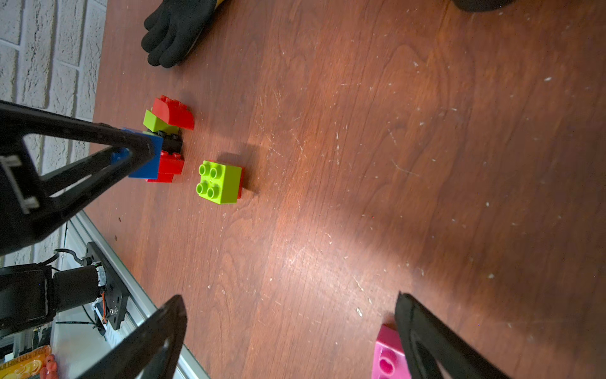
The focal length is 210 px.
Q1. teleop check: sideways distance from claw to the lime green lego brick at pixel (217, 187) (centimetres)? Use a full sentence.
A1. Centering the tool tip on the lime green lego brick at pixel (217, 187) calls for a sideways translation of 6.6 centimetres to the left.

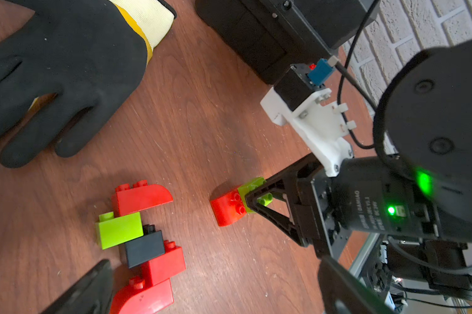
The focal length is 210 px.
Q2. teleop check: sideways distance from claw to the lime green brick at pixel (119, 229) (centimetres)? Use a full sentence.
A2. Centering the tool tip on the lime green brick at pixel (119, 229) calls for a sideways translation of 7.9 centimetres to the left.

